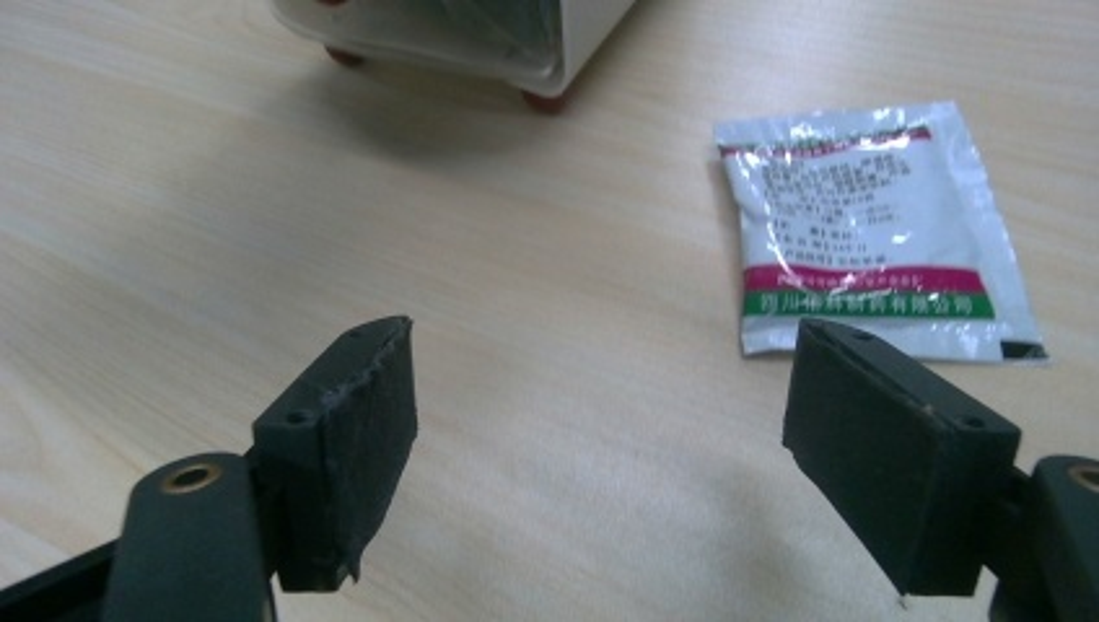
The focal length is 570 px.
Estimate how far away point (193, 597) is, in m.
0.046
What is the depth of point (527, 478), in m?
0.127
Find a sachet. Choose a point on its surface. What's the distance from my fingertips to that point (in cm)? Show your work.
Where the fingertips would meet: pixel (593, 343), depth ≈ 11.2 cm
Sachet: pixel (861, 226), depth ≈ 15.0 cm
Forward = object depth − fingertip depth = 15.0 − 11.2 = 3.8 cm
Right of the fingertips ≈ 7.5 cm
Down from the fingertips ≈ -2.9 cm
Total distance = √(forward² + right² + down²) = √(3.8² + 7.5² + (-2.9)²) = 8.9 cm
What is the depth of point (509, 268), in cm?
16.1
